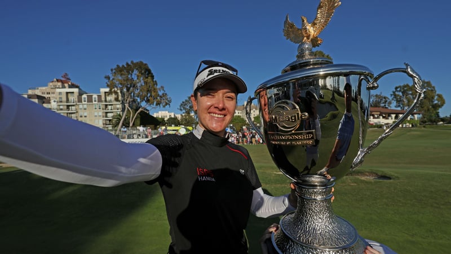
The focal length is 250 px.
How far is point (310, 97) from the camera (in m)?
0.78
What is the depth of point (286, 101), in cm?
80.3
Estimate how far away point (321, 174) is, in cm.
86.0
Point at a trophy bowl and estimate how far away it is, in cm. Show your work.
Location: (319, 118)
Opposite edges: (265, 140), (417, 75)
Size in pixels = sqrt((417 - 265)**2 + (140 - 75)**2) = 165 px
Physical size ~ 52.5 cm
Distance from the camera = focal length * physical size / size in pixels = 250 * 52.5 / 165 = 79.5 cm
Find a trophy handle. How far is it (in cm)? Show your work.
Location: (401, 119)
Opposite edges: (353, 170), (412, 69)
Size in pixels = sqrt((412 - 353)**2 + (170 - 69)**2) = 117 px
Physical size ~ 36.3 cm
Distance from the camera = focal length * physical size / size in pixels = 250 * 36.3 / 117 = 77.6 cm
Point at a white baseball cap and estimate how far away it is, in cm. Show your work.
Location: (218, 73)
Opposite edges: (197, 71), (245, 83)
Size in pixels = sqrt((245 - 197)**2 + (83 - 71)**2) = 49 px
Physical size ~ 18.2 cm
Distance from the camera = focal length * physical size / size in pixels = 250 * 18.2 / 49 = 92.9 cm
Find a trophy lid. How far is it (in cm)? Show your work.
Location: (314, 72)
Opposite edges: (257, 87), (367, 68)
Size in pixels = sqrt((367 - 257)**2 + (87 - 68)**2) = 112 px
Physical size ~ 34.2 cm
Distance from the camera = focal length * physical size / size in pixels = 250 * 34.2 / 112 = 76.3 cm
